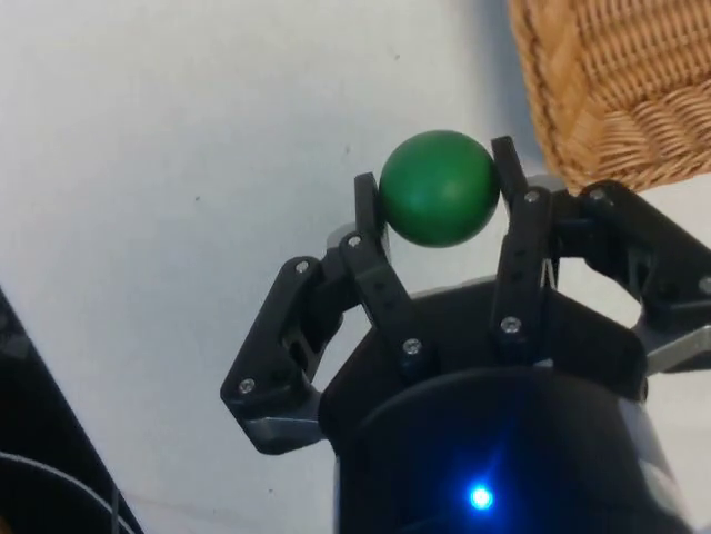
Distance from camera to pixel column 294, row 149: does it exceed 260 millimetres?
Yes.

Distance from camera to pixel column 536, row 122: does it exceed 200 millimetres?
Yes.

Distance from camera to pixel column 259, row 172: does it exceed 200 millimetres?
Yes.

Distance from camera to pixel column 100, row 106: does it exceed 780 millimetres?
No.

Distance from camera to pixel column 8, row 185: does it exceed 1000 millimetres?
No.

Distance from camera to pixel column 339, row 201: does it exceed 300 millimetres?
Yes.

